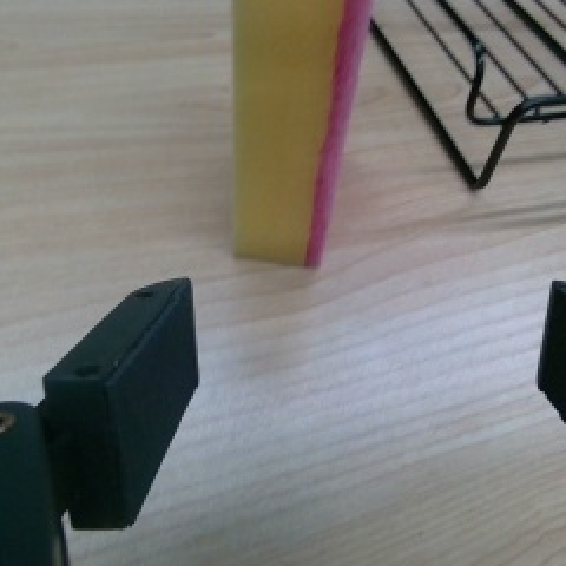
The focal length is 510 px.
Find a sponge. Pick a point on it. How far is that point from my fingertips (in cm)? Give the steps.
Where the fingertips would meet: at (364, 317), depth ~ 11.4 cm
Sponge: at (298, 36), depth ~ 11.9 cm
Ahead = object depth - fingertip depth = 11.9 - 11.4 = 0.5 cm
Right of the fingertips ~ -1.5 cm
Down from the fingertips ~ -6.5 cm
Straight-line distance = sqrt(ahead**2 + right**2 + down**2) = sqrt(0.5**2 + (-1.5)**2 + (-6.5)**2) = 6.7 cm
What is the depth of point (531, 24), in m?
0.315
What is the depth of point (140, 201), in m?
0.192
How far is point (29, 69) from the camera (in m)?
0.230
